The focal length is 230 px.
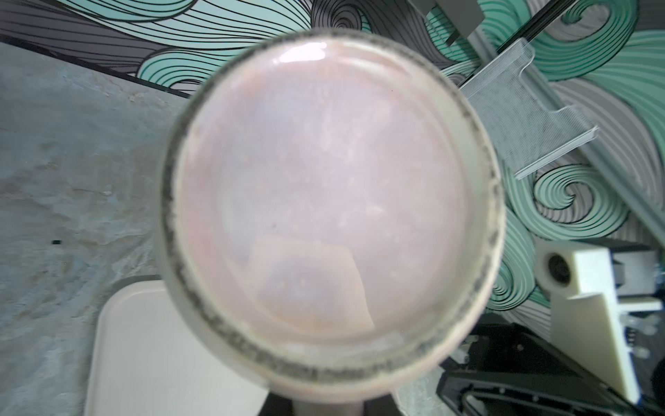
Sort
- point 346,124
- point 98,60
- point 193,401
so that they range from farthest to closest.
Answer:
point 98,60 > point 193,401 > point 346,124

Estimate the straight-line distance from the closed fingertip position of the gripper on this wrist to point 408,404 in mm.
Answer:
434

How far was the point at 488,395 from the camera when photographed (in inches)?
5.28

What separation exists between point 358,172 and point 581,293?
6.90 inches

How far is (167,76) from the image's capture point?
43.9 cm

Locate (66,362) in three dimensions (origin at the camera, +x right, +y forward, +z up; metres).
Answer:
(-0.238, 0.210, -0.127)

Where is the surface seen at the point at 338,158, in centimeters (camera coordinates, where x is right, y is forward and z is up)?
(0.3, 6.1, 1.3)

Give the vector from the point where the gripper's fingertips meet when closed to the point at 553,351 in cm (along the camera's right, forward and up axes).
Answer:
(15.9, 6.9, -4.1)

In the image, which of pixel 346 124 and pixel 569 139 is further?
pixel 569 139

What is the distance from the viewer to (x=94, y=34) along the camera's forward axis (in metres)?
0.358

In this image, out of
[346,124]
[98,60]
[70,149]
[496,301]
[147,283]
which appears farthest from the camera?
[496,301]

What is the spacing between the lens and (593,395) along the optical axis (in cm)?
12.5

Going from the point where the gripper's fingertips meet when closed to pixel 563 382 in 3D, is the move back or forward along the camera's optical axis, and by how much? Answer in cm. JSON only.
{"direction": "forward", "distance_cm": 3.9}

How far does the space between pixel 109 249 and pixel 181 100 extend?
0.965ft

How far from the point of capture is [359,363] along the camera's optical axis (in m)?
0.052

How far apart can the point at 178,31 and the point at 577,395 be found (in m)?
0.606

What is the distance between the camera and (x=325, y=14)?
451 mm

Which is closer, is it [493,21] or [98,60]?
[98,60]

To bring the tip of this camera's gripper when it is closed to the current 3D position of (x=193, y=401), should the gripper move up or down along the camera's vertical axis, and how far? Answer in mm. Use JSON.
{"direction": "down", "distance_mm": 137}

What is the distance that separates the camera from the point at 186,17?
1.261ft

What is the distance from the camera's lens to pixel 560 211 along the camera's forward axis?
0.540 m

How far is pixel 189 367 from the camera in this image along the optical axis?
0.846ft

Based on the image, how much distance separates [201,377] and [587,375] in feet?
1.088

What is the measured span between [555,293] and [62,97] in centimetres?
58.4

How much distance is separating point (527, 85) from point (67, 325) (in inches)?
34.21

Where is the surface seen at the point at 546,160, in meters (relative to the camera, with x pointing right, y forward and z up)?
(0.496, 0.529, 0.111)

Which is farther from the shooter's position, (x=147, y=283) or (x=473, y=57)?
(x=473, y=57)
